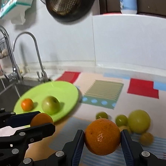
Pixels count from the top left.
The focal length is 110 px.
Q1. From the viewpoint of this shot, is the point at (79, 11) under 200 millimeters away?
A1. nope

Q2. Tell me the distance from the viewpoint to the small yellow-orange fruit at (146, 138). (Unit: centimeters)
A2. 16.4 centimeters

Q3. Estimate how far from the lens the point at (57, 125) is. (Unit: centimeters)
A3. 26.2 centimeters

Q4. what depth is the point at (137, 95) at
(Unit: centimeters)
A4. 31.5 centimeters

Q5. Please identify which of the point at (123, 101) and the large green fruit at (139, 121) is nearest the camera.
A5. the large green fruit at (139, 121)

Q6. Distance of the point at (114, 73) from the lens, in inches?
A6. 16.6 inches

